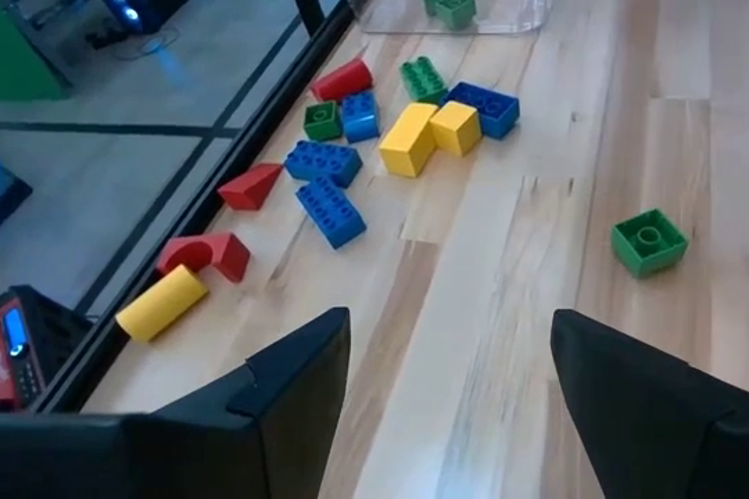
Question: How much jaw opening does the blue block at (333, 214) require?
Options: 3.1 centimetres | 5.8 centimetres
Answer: 3.1 centimetres

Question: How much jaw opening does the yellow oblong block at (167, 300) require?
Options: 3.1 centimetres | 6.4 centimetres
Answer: 3.1 centimetres

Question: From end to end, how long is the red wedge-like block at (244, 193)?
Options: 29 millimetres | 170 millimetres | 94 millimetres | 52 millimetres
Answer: 52 millimetres

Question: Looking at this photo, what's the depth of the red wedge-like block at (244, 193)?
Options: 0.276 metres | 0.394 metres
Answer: 0.394 metres

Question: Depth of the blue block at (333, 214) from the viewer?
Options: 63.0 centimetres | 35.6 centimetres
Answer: 35.6 centimetres

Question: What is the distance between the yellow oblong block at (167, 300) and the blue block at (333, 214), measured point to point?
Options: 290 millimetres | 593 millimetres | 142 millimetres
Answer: 142 millimetres

